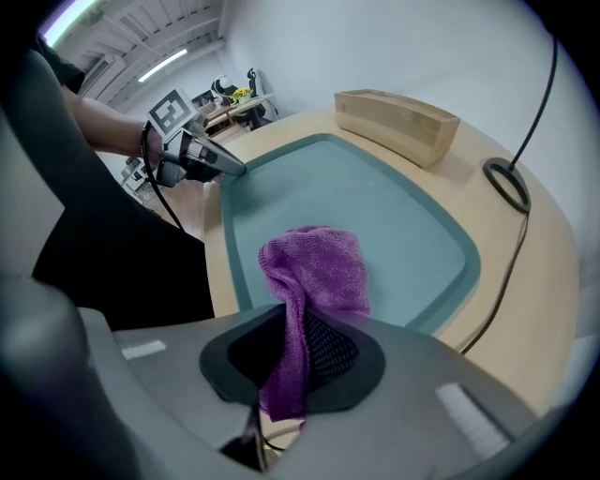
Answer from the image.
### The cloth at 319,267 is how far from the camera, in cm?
10.5 cm.

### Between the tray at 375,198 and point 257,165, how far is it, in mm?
219 mm.

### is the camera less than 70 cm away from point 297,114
Yes.

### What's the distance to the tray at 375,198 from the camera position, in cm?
16.2 cm.

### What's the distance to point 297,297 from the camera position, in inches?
3.9 in.

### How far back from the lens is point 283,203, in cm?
19.0 cm.

